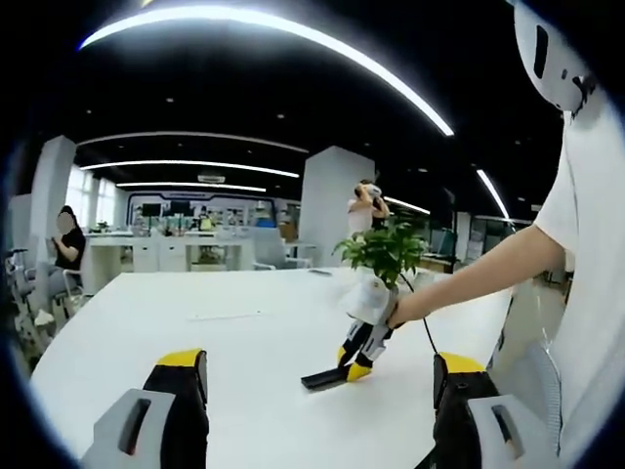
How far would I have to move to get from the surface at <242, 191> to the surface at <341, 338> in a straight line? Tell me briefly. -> Around 4.774 m, point to point.
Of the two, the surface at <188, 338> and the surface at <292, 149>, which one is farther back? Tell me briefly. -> That's the surface at <292, 149>.
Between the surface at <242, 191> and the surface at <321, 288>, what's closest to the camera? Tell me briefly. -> That would be the surface at <321, 288>.
